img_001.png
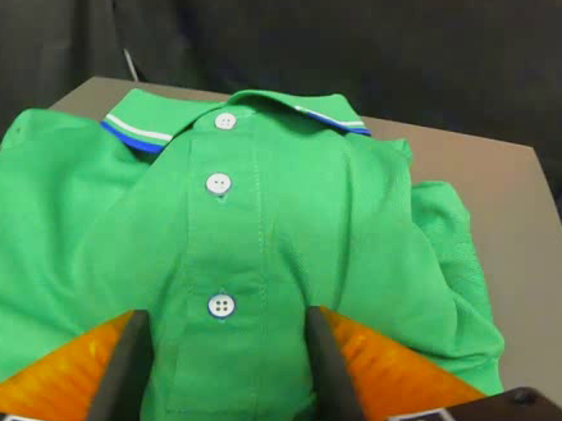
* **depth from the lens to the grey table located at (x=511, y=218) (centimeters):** 22.9
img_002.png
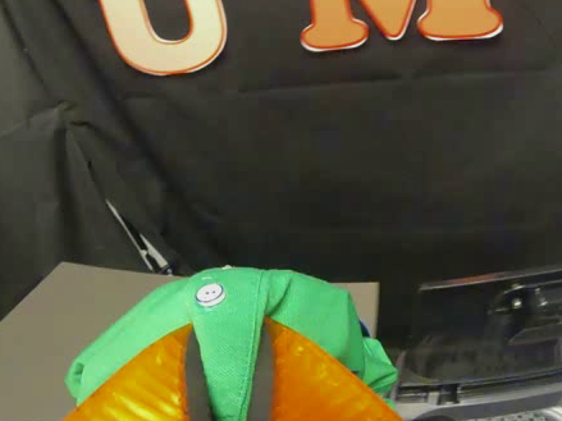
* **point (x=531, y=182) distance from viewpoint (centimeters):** 81.2
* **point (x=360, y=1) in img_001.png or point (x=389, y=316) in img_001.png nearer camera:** point (x=389, y=316) in img_001.png
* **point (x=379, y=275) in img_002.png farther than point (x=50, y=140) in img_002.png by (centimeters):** 15.0
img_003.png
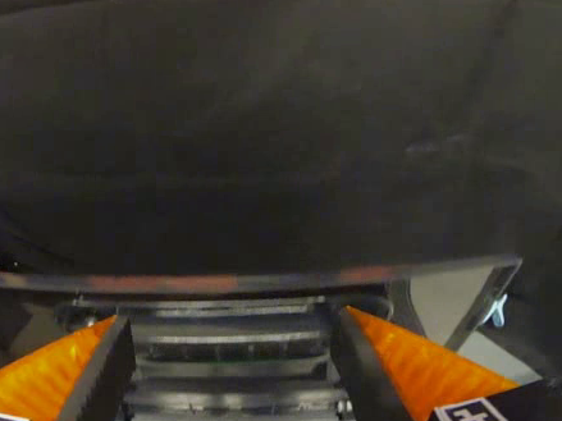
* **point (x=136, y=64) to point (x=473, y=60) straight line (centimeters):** 56.4
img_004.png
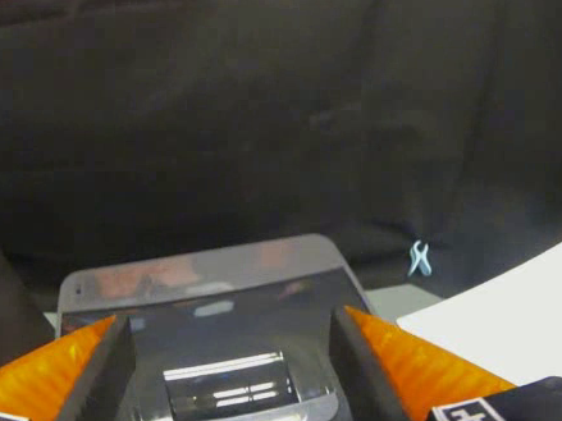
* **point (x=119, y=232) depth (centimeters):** 110.2
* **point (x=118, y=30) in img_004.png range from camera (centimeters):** 70.0
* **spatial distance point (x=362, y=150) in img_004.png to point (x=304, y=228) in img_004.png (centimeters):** 32.6
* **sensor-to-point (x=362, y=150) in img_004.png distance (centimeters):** 106.2
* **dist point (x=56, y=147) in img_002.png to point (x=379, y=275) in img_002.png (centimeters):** 95.3
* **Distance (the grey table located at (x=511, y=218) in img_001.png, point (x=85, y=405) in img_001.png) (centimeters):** 23.9
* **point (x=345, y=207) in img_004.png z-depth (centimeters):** 121.0
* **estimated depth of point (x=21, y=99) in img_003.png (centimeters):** 65.9
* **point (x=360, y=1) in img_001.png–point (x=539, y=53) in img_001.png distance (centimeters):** 38.0
